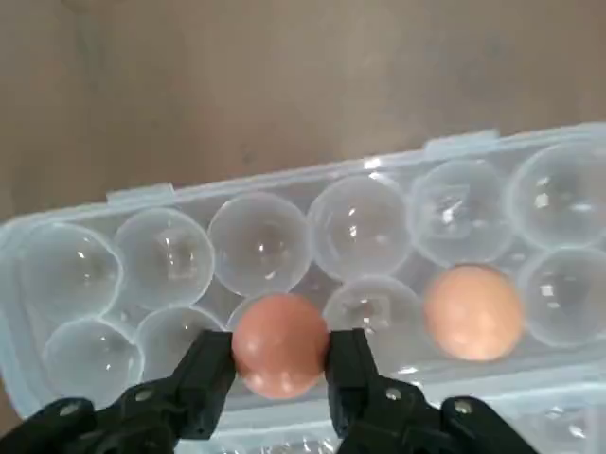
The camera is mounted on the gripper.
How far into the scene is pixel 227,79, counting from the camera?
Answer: Roughly 19.0 centimetres.
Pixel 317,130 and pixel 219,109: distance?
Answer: Roughly 5.3 centimetres.
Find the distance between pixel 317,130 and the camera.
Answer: Roughly 19.1 centimetres.
